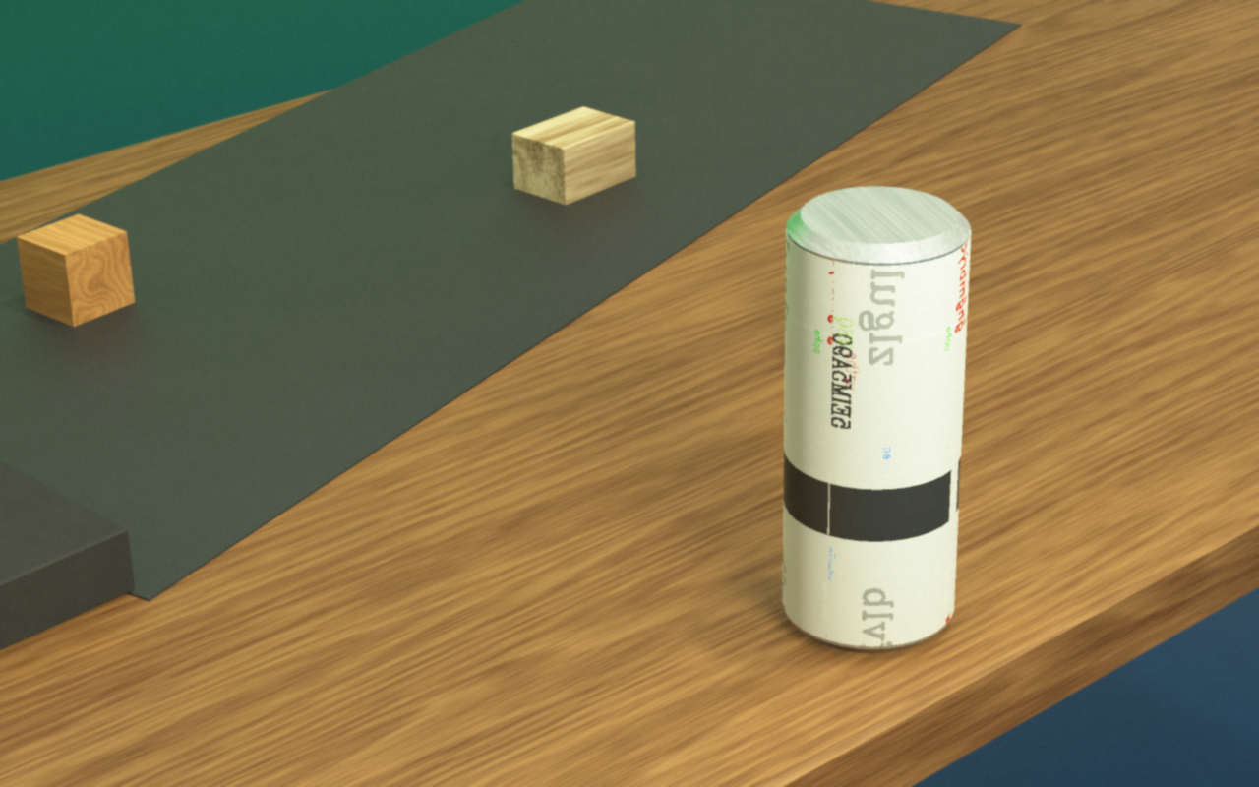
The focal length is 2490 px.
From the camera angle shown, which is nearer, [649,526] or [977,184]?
[649,526]

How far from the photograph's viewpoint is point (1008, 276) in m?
1.01

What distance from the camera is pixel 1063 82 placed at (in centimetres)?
123.3

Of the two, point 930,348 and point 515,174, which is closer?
point 930,348

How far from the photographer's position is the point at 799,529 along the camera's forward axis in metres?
0.75

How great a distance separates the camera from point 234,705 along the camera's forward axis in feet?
2.41

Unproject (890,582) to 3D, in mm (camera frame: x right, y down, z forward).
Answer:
(78, 56, 740)

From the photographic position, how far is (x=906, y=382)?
28.02 inches

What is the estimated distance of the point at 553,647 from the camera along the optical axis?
2.497 ft

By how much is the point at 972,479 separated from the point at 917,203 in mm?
160

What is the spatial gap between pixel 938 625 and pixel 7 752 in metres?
0.28

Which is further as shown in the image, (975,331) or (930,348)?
(975,331)

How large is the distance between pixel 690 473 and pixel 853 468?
0.478 feet

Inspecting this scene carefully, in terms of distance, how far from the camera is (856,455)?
0.72 metres

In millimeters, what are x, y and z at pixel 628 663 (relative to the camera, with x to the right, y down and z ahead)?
(0, 82, 752)

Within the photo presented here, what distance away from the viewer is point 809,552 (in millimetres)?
745

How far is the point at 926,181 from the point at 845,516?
409 mm

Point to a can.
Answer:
(873, 415)
